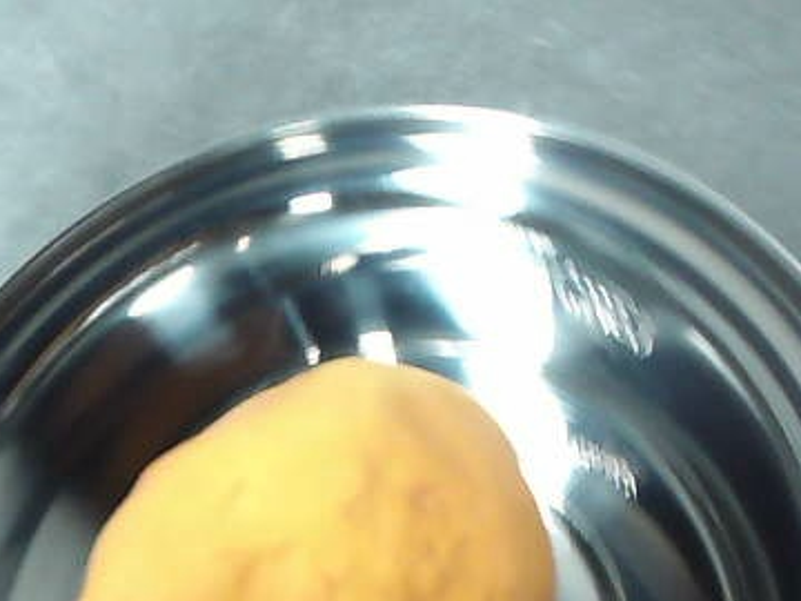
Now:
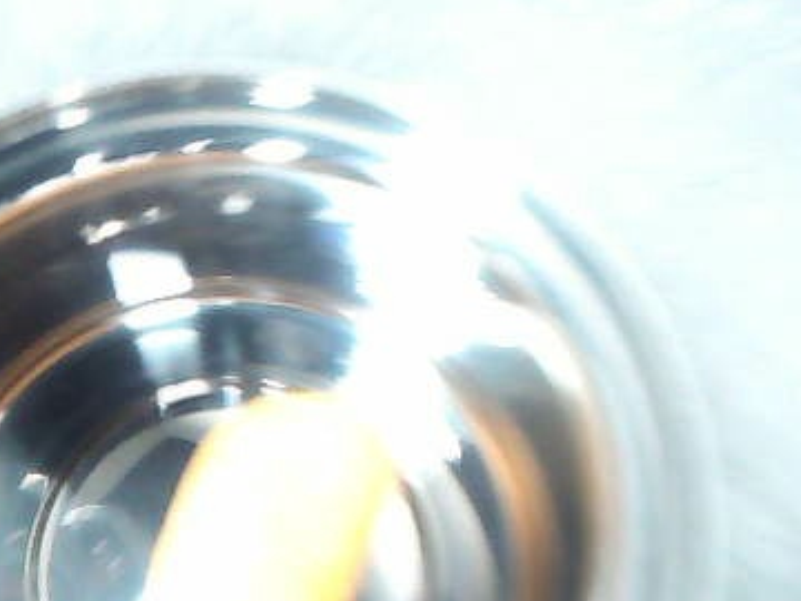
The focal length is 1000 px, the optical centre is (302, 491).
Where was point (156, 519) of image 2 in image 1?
out of view
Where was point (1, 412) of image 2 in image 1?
hidden
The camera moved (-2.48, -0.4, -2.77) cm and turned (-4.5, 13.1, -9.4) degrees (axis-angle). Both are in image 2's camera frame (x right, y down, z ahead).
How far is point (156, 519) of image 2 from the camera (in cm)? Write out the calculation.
Same point in image 1: out of view, so can't triangulate
Depth: about 33.8 cm
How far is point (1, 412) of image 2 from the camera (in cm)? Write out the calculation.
Same point in image 1: hidden, so can't triangulate
Depth: about 31.9 cm
